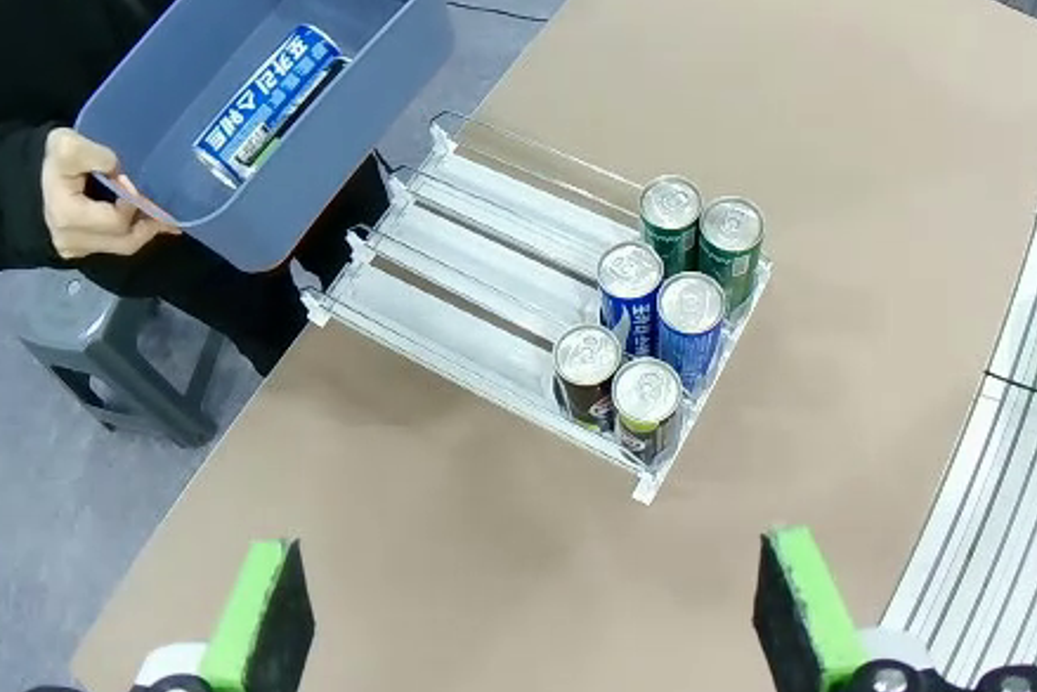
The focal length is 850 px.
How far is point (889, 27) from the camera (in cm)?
92.0
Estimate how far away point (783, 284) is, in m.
0.781
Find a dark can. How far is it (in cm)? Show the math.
Pixel: (587, 355)
Edges: (553, 379), (612, 379)
Apparent size = 612 − 553 = 59 px
Physical size ≈ 4.5 cm
Distance from the camera = focal length × physical size / apparent size = 850 × 4.5 / 59 = 64.8 cm
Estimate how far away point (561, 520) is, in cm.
70.2
